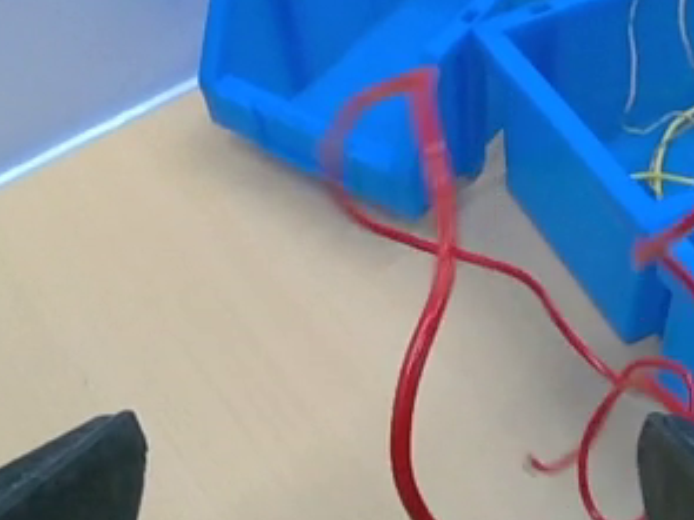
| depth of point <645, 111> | 532 millimetres. |
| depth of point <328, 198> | 550 millimetres. |
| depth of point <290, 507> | 429 millimetres. |
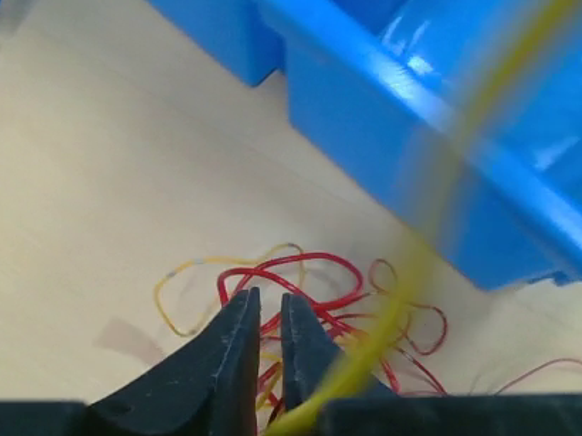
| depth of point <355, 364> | 92 millimetres. |
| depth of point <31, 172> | 270 millimetres. |
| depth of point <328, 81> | 205 millimetres. |
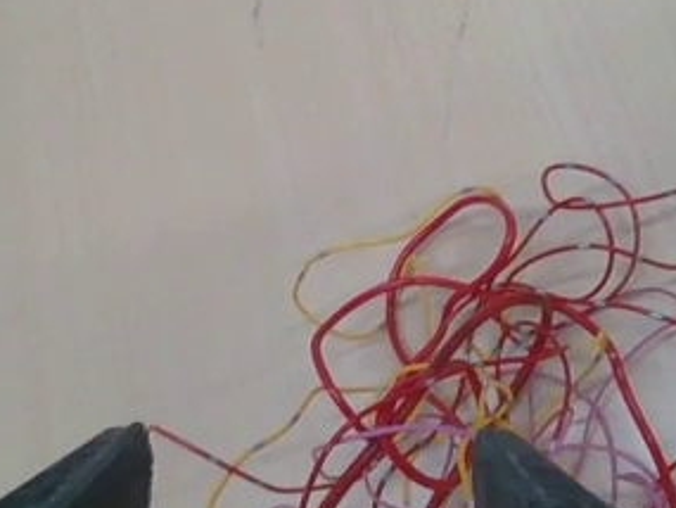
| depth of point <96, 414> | 326 millimetres. |
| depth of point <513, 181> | 287 millimetres. |
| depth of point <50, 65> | 381 millimetres. |
